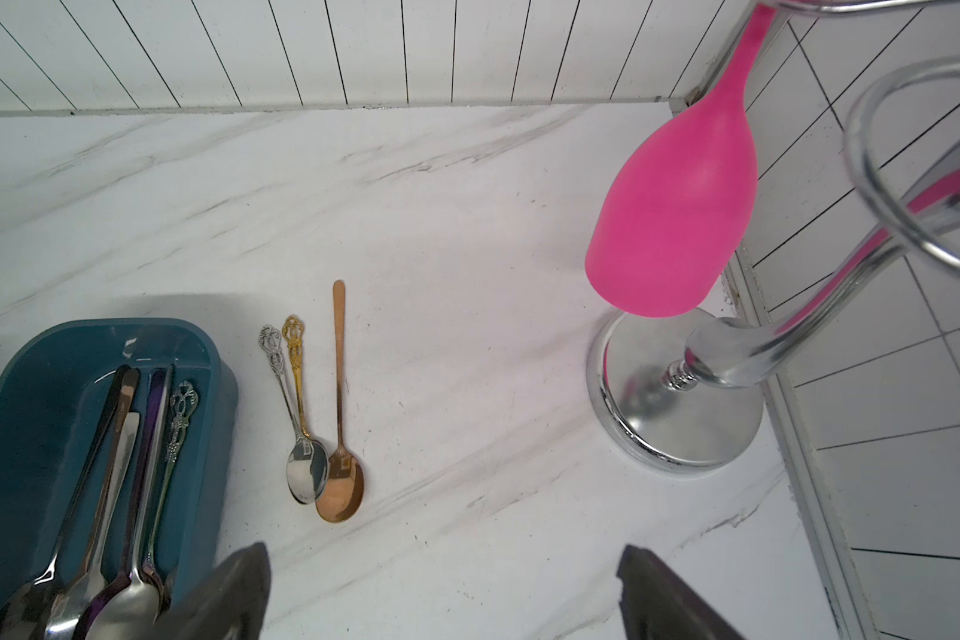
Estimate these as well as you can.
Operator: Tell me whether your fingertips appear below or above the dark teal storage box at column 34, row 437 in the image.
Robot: Below.
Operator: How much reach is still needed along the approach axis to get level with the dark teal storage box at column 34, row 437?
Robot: 18.8 centimetres.
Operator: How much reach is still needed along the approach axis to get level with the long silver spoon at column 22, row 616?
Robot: 10.7 centimetres.
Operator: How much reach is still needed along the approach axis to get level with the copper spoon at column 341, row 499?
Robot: 16.4 centimetres.
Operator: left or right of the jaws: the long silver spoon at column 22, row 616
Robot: Left.
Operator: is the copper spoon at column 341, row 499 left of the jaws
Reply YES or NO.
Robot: YES.
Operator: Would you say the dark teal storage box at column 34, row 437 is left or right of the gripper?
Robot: Left.
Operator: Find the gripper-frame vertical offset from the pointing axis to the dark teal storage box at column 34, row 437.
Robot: Down by 11.8 centimetres.
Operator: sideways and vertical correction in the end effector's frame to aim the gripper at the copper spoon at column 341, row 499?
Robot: Left by 8.1 centimetres / down by 15.3 centimetres.
